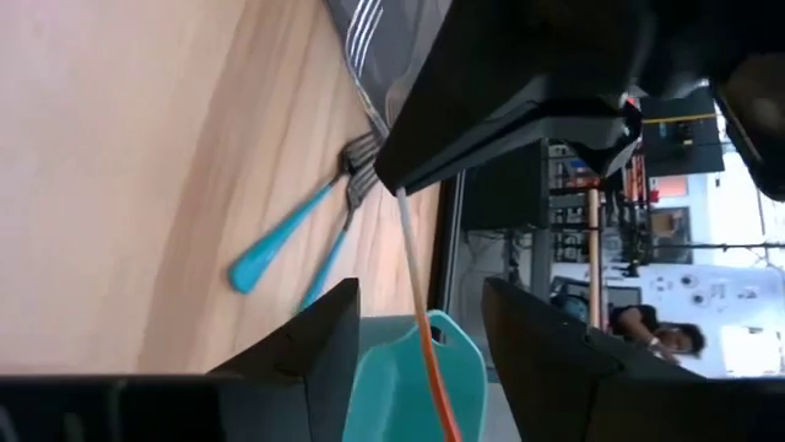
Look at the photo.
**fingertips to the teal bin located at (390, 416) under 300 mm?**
yes

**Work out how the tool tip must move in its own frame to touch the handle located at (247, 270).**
88 mm left, 44 mm down and 97 mm forward

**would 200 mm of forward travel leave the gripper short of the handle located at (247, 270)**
no

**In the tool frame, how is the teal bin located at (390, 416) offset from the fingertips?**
10 mm left, 208 mm down and 154 mm forward

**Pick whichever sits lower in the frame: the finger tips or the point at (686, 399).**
the point at (686, 399)

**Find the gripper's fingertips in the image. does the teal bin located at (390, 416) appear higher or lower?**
lower

